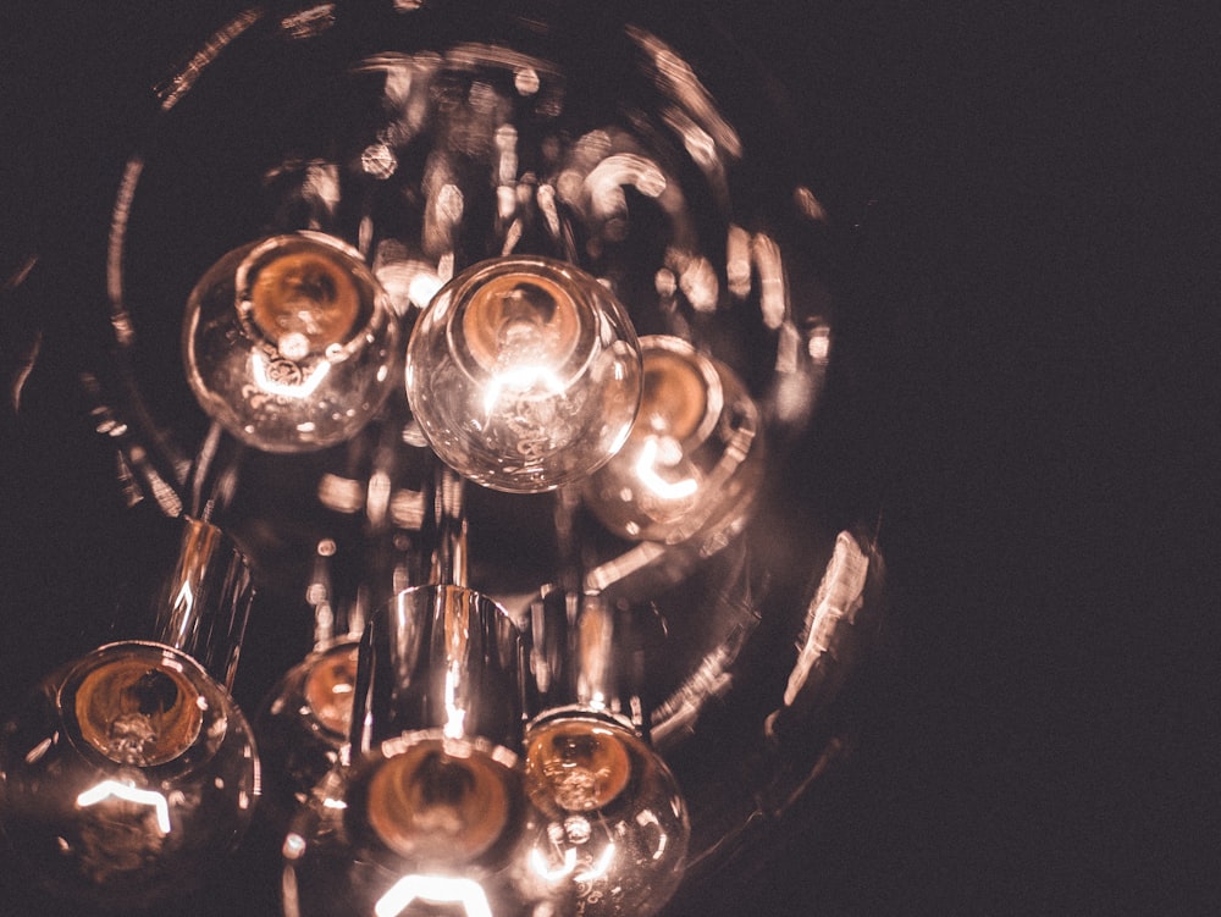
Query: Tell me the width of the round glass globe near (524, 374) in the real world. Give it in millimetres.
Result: My estimate is 88 millimetres.
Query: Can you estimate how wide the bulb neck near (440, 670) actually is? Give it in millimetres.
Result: About 55 millimetres, judging by the image.
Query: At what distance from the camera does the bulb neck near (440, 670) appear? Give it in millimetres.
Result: It's 430 millimetres away.
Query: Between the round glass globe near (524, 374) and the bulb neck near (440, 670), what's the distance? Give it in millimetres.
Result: It's about 113 millimetres.
